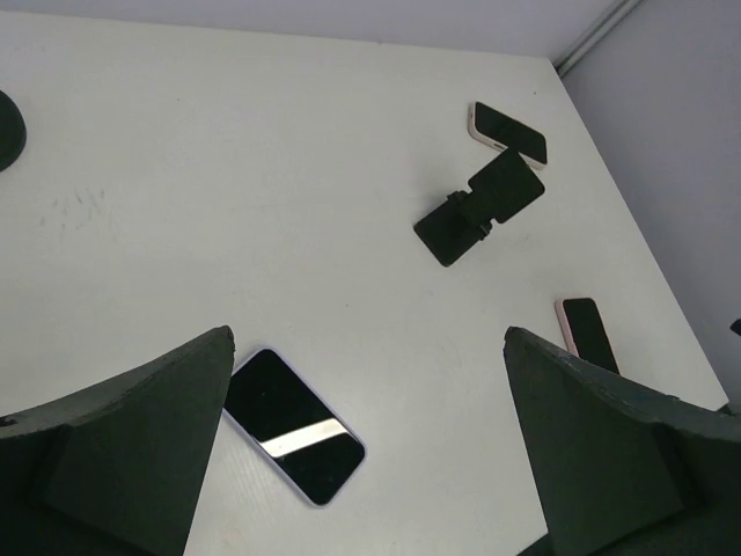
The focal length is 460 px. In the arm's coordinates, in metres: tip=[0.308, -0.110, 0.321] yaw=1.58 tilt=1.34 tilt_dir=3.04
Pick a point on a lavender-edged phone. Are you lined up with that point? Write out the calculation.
Lavender-edged phone: pixel (293, 426)
Where the gripper would land, going straight down: (221, 434)
Offset right in the picture ≈ 0.062 m
Offset up in the picture ≈ 0.008 m
Picture right, in the arm's axes = (cos(yaw), sin(yaw)) = (cos(1.58), sin(1.58)) = (-0.009, 1.000)
Picture up, in the arm's axes = (-sin(yaw), cos(yaw)) = (-1.000, -0.009)
Move = offset right × picture right + offset up × picture up = 0.062 × (-0.009, 1.000) + 0.008 × (-1.000, -0.009) = (-0.009, 0.062) m
New position = tip + move = (0.308, -0.110) + (-0.009, 0.062) = (0.299, -0.048) m
Distance to move = √((-0.009)² + 0.062²) = 0.063 m
Lined up (within 0.02 m)? 0.063 ≥ 0.02, so no
